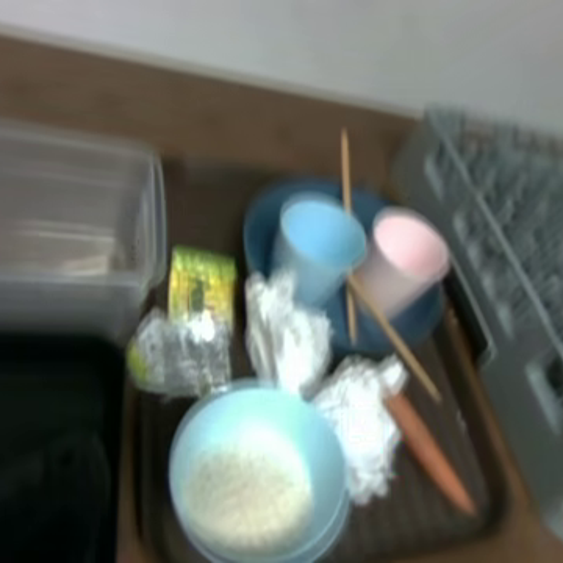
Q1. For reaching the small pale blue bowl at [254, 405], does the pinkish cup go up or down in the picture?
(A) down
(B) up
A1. A

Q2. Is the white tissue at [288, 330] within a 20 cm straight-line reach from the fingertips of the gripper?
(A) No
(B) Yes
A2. A

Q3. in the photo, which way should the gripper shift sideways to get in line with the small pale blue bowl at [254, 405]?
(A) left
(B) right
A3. A

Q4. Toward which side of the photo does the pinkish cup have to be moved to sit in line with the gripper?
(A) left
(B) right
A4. A

